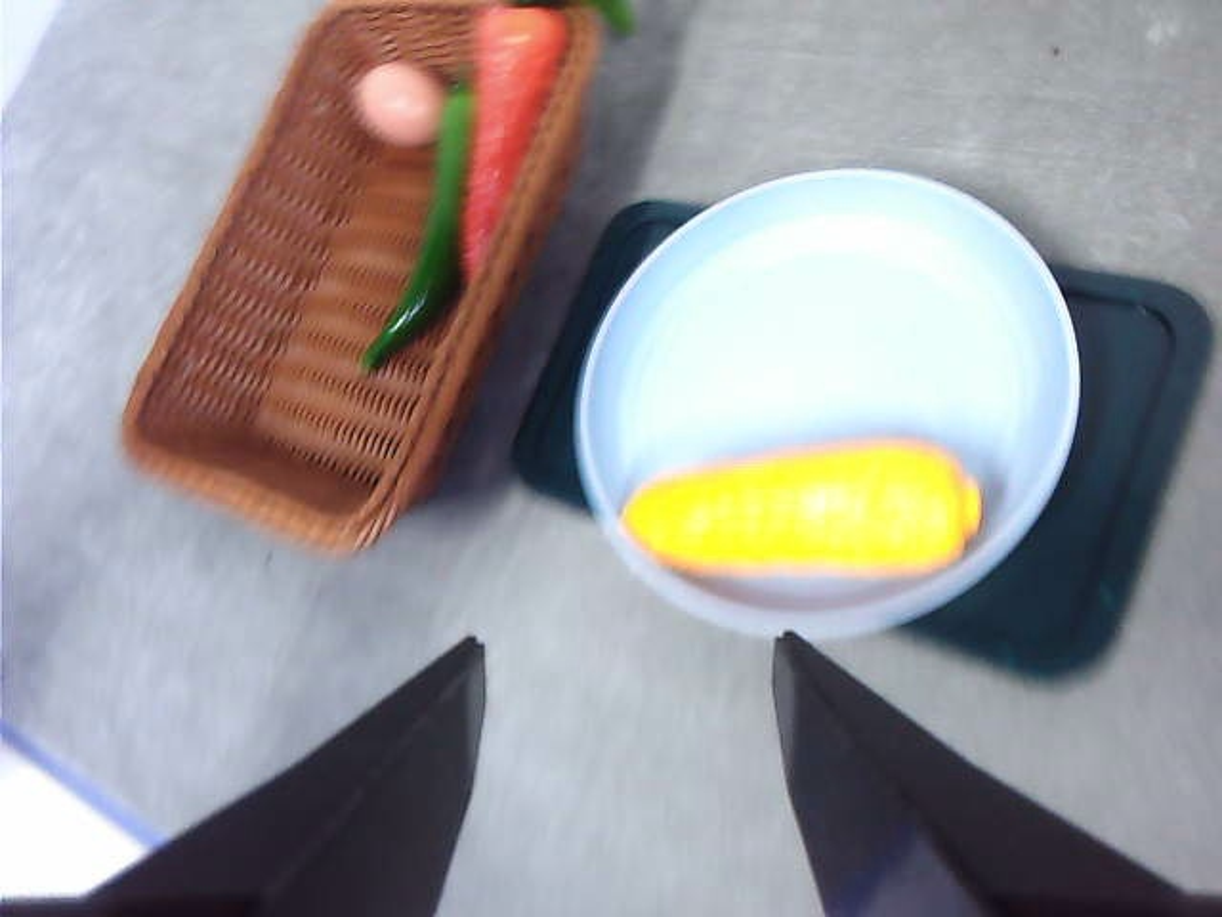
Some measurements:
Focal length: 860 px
The actual length of the corn @ column 802, row 509 is close to 5.3 in.
As the crow flies, the corn @ column 802, row 509 to the basket @ column 289, row 308 is 13.4 in.
The distance of the plate @ column 841, row 308 from the green pepper @ column 430, row 258 is about 8.2 in.
Along the camera's viewing axis, the corn @ column 802, row 509 is 12.4 in out.
The width across the corn @ column 802, row 509 works out to 2.0 in.
